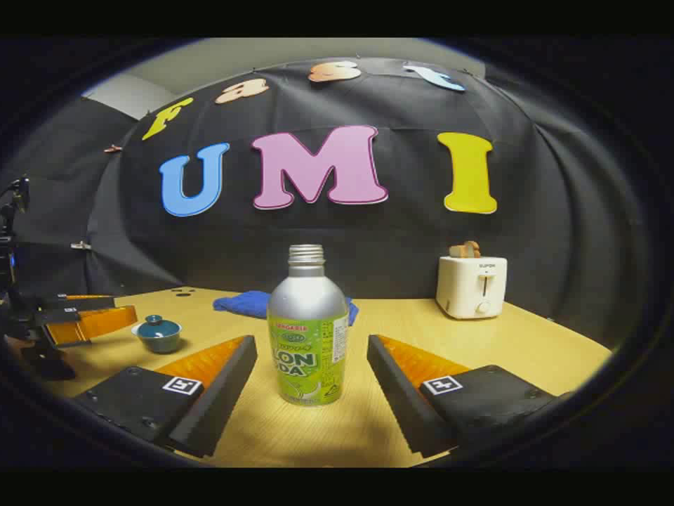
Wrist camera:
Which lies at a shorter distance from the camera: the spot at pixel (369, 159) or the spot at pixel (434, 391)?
the spot at pixel (434, 391)
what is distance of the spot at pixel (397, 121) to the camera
48.0 centimetres
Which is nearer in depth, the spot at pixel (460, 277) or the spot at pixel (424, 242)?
the spot at pixel (460, 277)
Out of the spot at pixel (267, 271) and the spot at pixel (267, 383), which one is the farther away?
the spot at pixel (267, 271)
